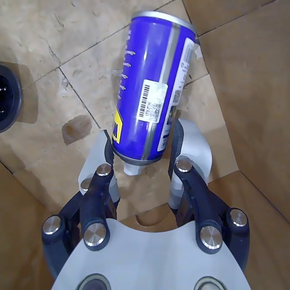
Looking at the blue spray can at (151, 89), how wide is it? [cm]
about 4.0 cm

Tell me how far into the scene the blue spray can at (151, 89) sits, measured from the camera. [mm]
about 96 mm

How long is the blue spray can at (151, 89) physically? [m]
about 0.106 m

